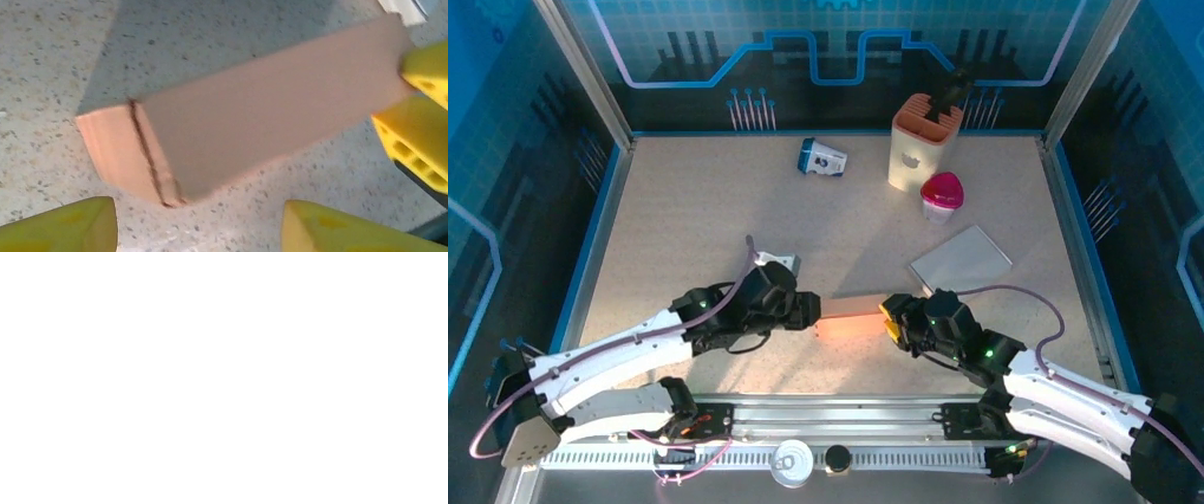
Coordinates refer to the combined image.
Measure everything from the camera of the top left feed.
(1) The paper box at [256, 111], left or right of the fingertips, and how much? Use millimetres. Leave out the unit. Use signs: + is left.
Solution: -21
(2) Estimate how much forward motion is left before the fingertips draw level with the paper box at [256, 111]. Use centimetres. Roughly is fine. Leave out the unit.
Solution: 6
